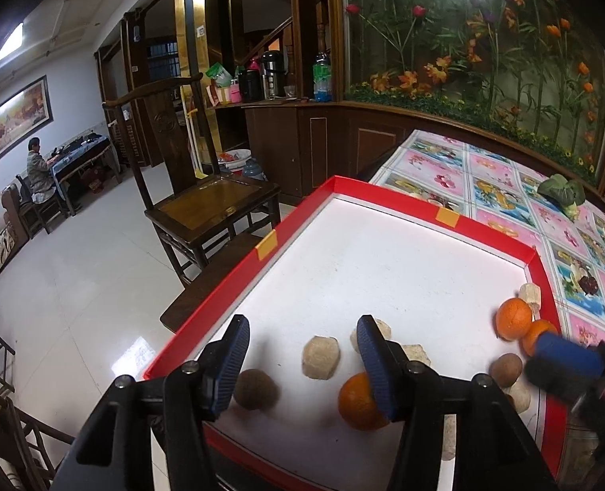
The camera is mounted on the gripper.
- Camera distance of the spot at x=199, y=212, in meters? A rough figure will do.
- about 0.82 m
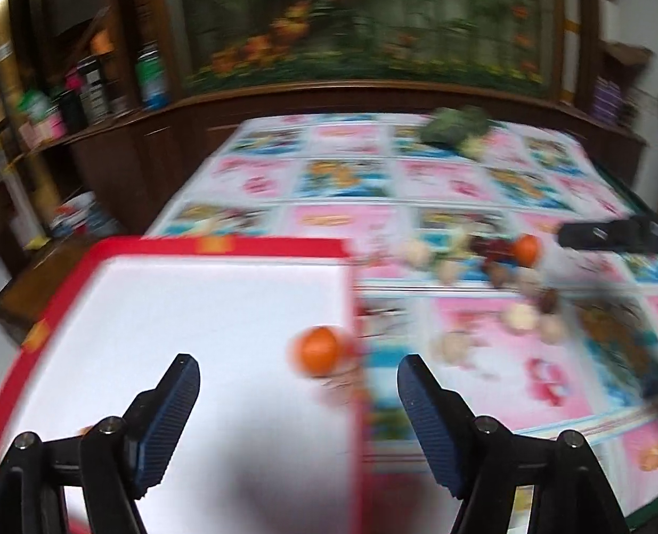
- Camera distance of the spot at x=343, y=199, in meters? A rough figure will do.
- about 0.40 m
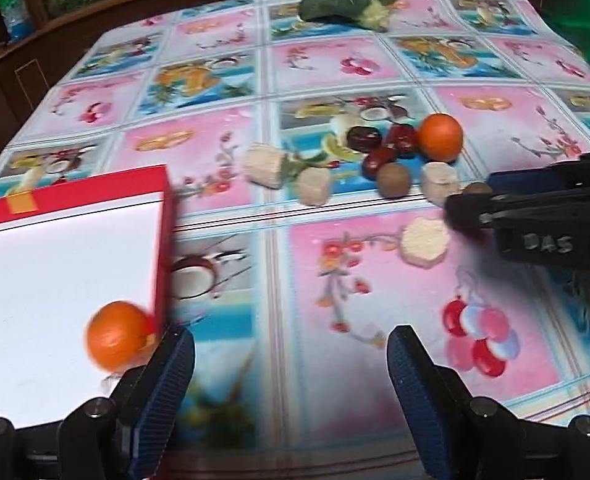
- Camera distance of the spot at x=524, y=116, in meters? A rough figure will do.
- about 0.28 m
